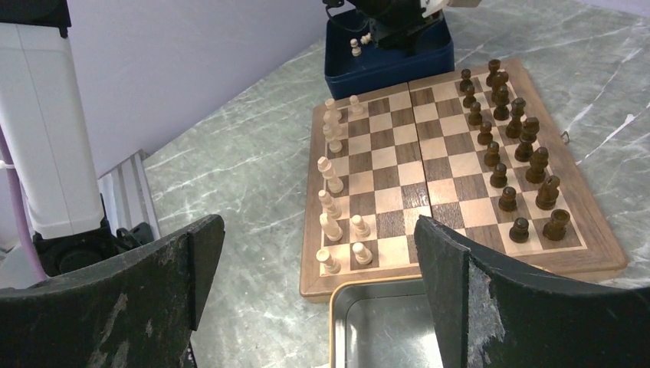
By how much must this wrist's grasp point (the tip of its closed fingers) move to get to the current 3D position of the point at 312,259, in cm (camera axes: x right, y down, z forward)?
(-1.4, 6.4, 21.0)

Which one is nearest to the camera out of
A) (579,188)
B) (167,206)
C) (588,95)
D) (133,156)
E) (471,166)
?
(579,188)

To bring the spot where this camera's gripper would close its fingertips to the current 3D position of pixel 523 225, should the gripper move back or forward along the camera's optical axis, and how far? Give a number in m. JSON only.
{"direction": "forward", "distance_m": 0.134}

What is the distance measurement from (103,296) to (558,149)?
394mm

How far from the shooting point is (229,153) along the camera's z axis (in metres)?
0.552

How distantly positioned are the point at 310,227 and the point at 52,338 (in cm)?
32.6

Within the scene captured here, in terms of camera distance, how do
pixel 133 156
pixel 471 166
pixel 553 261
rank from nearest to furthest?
pixel 553 261 → pixel 471 166 → pixel 133 156

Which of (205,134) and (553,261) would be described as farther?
(205,134)

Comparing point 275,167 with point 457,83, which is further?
point 275,167

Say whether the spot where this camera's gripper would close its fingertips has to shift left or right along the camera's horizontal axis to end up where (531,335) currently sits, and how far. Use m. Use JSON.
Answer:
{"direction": "right", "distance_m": 0.044}

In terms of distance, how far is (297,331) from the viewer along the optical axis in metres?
0.344

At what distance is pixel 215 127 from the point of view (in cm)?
60.8

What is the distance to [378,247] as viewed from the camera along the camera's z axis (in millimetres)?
341

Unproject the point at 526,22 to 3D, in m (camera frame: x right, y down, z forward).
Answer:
(0.297, -0.243, 0.501)

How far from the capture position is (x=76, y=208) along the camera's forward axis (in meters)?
0.321

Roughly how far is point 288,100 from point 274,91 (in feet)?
0.165

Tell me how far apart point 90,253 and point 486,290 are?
39.5 centimetres

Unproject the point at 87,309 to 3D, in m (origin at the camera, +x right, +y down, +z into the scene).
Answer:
(-0.050, 0.026, 0.068)

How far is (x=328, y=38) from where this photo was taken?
21.72 inches

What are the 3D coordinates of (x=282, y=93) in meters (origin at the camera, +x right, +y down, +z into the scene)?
(-0.088, -0.160, 0.601)

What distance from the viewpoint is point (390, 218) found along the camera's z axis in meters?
0.356

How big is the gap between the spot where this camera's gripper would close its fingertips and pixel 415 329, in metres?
0.215

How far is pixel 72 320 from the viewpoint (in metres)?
0.064

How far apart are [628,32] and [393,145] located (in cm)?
34.1

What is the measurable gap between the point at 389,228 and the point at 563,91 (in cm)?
28.4

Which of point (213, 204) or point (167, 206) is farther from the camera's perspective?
point (167, 206)

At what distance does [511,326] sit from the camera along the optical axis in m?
0.070
